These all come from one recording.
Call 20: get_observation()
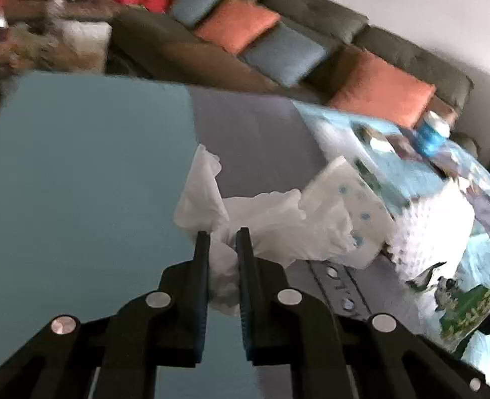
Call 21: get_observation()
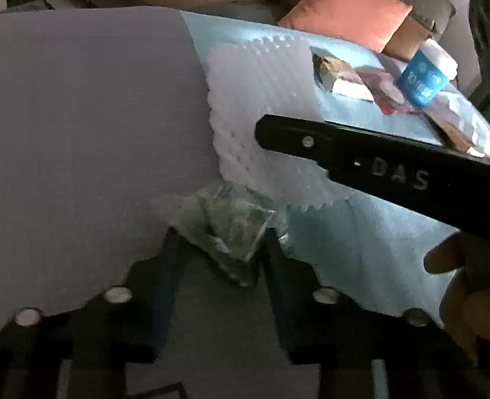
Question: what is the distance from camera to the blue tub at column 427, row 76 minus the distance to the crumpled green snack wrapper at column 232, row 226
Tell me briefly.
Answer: It's 6.7 inches deeper.

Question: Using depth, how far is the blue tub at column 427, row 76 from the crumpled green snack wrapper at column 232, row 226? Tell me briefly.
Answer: approx 12.5 inches

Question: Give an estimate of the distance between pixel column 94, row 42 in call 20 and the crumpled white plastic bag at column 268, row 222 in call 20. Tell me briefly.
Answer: Straight line: 41.9 inches.

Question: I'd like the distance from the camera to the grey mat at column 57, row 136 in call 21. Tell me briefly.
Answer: Maybe 5.1 inches.

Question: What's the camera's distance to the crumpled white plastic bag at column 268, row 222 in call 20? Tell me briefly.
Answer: Its depth is about 4.8 inches.

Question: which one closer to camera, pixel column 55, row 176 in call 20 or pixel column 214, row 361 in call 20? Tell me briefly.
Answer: Pretty sure it's pixel column 214, row 361 in call 20.

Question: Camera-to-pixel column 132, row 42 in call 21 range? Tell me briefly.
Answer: About 7.3 inches.

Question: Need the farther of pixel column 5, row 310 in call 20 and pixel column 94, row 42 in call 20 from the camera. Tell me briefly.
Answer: Farther: pixel column 94, row 42 in call 20

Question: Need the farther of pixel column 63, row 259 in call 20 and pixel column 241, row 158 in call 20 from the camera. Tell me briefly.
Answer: The farther one is pixel column 241, row 158 in call 20.

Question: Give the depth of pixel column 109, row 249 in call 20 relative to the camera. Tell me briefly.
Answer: 7.4 inches.

